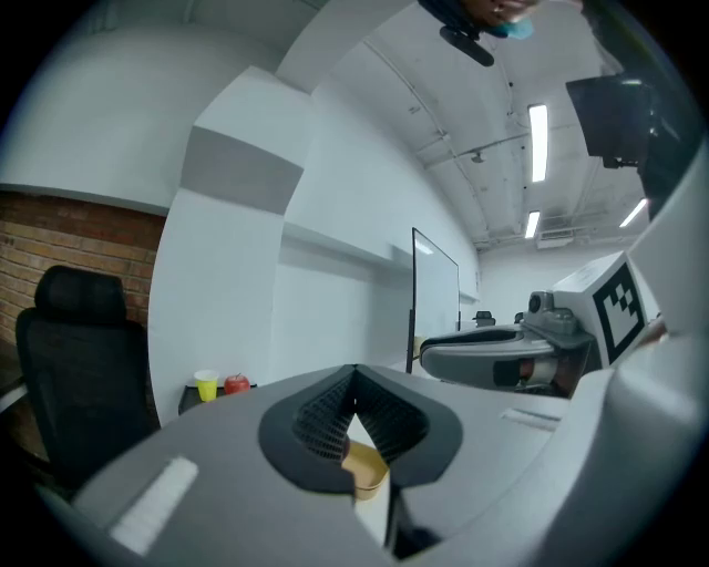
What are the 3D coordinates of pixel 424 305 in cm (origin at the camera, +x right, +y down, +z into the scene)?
(47.7, 15.5, 106.7)

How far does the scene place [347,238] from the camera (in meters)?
0.859

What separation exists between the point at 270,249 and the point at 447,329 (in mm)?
1446

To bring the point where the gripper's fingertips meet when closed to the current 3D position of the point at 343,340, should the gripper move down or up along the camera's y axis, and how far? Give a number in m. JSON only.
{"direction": "down", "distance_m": 0.298}

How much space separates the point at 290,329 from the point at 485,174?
3.159 metres

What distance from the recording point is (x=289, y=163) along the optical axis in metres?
0.474

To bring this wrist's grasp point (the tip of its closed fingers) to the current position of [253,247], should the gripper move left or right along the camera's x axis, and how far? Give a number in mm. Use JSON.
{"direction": "left", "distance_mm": 360}

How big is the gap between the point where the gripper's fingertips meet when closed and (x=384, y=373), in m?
0.021

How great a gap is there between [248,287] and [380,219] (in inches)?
35.13

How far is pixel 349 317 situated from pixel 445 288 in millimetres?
931

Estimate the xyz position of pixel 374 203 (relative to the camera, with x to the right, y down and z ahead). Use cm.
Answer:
(14.2, -53.1, 105.4)

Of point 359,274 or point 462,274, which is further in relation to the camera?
point 462,274

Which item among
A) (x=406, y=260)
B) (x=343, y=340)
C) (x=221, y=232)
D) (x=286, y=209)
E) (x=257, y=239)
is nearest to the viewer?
(x=221, y=232)

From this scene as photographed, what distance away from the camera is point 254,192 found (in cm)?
49.3

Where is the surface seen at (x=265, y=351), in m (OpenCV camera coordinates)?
(-0.310, 0.244, 0.521)

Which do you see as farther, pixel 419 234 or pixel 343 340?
pixel 419 234

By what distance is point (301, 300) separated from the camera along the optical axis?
0.820 m

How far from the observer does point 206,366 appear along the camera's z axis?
0.389m

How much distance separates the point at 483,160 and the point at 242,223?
2384 mm

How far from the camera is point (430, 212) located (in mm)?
1726

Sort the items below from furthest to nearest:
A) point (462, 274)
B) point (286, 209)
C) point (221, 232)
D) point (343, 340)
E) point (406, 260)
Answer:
point (462, 274)
point (406, 260)
point (343, 340)
point (286, 209)
point (221, 232)

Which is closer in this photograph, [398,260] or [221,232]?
[221,232]

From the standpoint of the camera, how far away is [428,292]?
111.8 centimetres

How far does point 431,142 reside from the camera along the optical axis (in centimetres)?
152.9

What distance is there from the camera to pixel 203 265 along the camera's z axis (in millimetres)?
416

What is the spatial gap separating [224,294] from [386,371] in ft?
1.850

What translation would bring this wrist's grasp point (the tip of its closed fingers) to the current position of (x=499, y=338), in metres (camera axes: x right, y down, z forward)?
(0.128, 0.000, 0.013)
